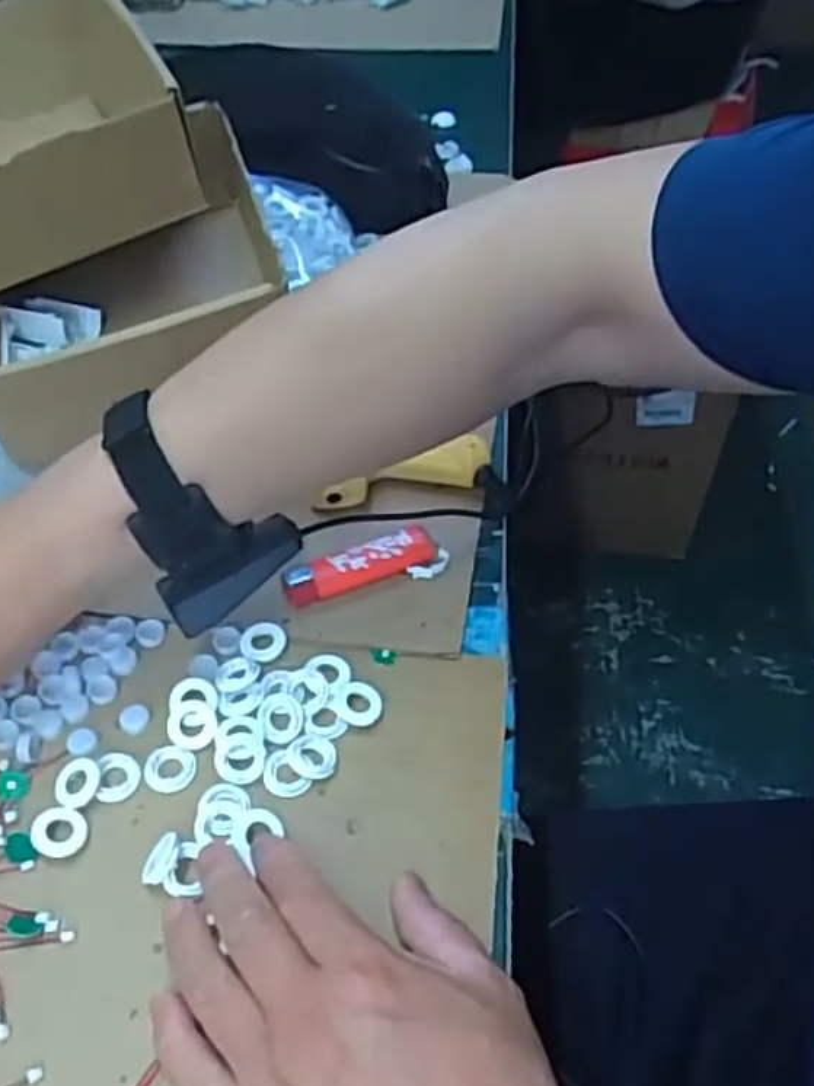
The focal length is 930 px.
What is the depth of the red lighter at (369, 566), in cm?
49.1
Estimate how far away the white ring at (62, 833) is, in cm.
40.2
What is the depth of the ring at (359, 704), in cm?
43.8
